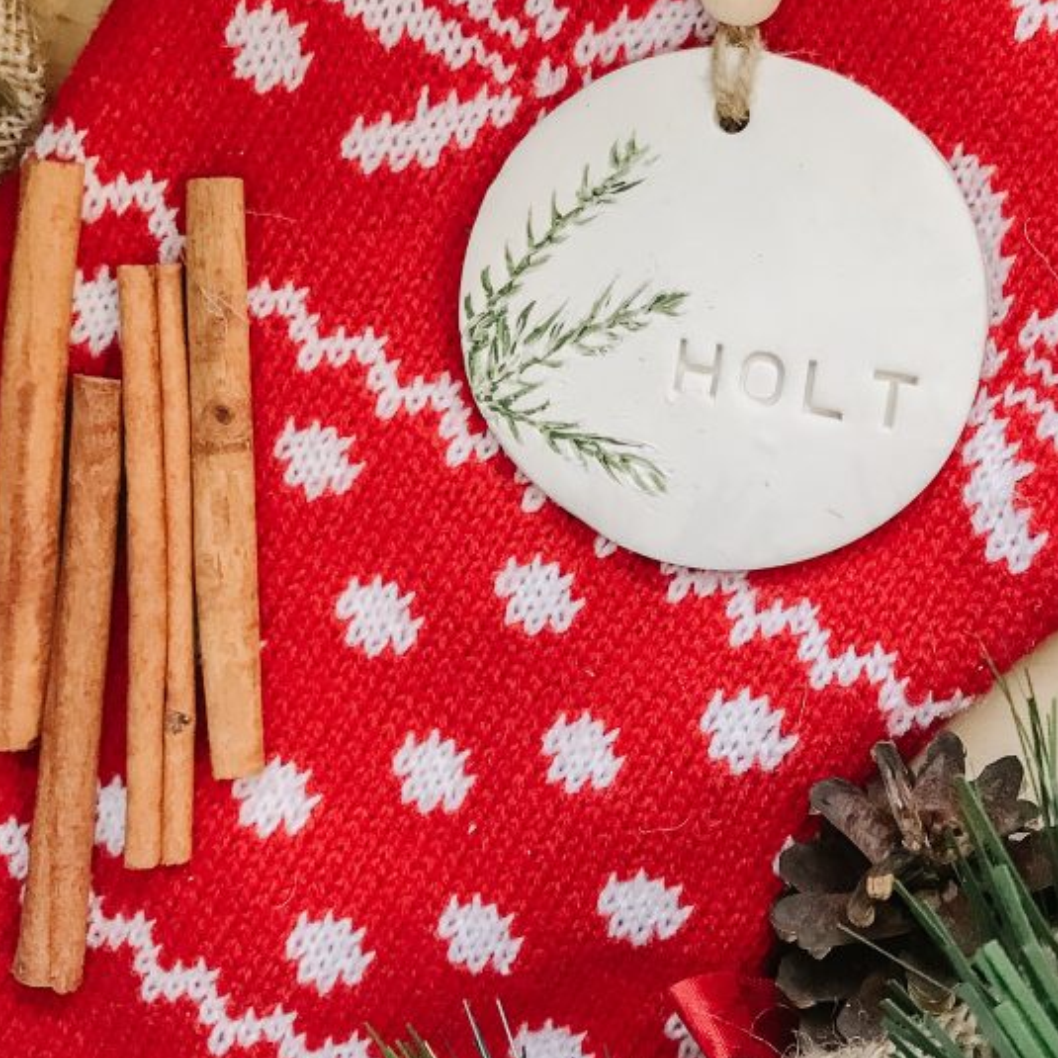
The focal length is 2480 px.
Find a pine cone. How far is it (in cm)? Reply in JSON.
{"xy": [873, 881], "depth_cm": 33.8}
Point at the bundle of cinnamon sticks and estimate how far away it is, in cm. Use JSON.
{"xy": [76, 544], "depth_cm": 36.0}
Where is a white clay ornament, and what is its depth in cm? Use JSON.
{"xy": [728, 265], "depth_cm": 34.6}
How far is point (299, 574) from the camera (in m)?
0.362
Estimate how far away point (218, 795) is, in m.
0.362
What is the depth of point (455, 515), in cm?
35.9
